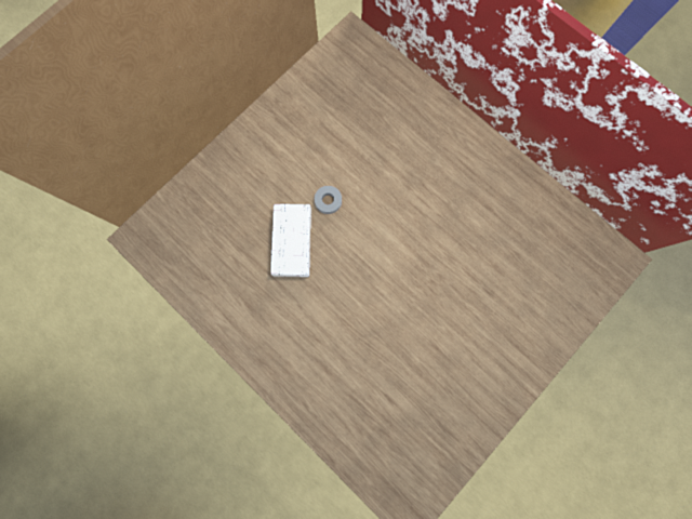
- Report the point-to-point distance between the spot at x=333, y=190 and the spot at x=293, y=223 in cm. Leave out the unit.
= 13.5
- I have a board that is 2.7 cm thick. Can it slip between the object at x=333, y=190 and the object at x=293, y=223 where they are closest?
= no
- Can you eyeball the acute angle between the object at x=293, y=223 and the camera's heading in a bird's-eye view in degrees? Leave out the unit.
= 2
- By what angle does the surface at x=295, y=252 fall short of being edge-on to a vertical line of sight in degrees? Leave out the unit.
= 90
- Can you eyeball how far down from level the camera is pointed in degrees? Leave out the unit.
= 80
